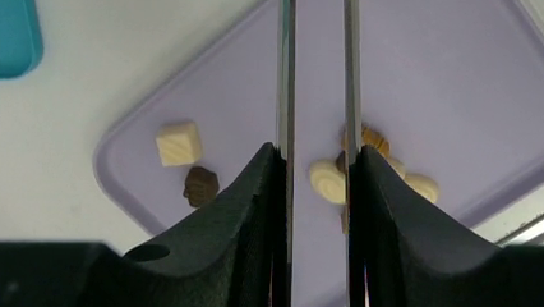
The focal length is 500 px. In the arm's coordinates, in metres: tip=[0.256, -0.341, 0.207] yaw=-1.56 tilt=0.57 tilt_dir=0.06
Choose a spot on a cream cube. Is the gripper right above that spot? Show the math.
Cream cube: pixel (179, 141)
Where the gripper would land: (328, 34)
Offset right in the picture ~ -0.101 m
Offset up in the picture ~ -0.073 m
Picture right, in the arm's axes = (cos(yaw), sin(yaw)) = (cos(-1.56), sin(-1.56)) = (0.011, -1.000)
Picture up, in the arm's axes = (-sin(yaw), cos(yaw)) = (1.000, 0.011)
Move = offset right * picture right + offset up * picture up = -0.101 * (0.011, -1.000) + (-0.073) * (1.000, 0.011) = (-0.074, 0.100) m
Target = tip + move = (0.256, -0.341) + (-0.074, 0.100) = (0.182, -0.241) m
Length of the move = sqrt((-0.074)**2 + 0.100**2) = 0.124 m
Lined up (within 0.02 m)? 0.124 >= 0.02, so no
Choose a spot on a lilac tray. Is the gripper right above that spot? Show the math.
Lilac tray: pixel (474, 102)
Where the gripper would land: (328, 34)
Offset right in the picture ~ 0.100 m
Offset up in the picture ~ -0.047 m
Picture right, in the arm's axes = (cos(yaw), sin(yaw)) = (cos(-1.56), sin(-1.56)) = (0.011, -1.000)
Picture up, in the arm's axes = (-sin(yaw), cos(yaw)) = (1.000, 0.011)
Move = offset right * picture right + offset up * picture up = 0.100 * (0.011, -1.000) + (-0.047) * (1.000, 0.011) = (-0.046, -0.101) m
Target = tip + move = (0.256, -0.341) + (-0.046, -0.101) = (0.210, -0.442) m
Length of the move = sqrt((-0.046)**2 + (-0.101)**2) = 0.111 m
Lined up (within 0.02 m)? 0.111 >= 0.02, so no
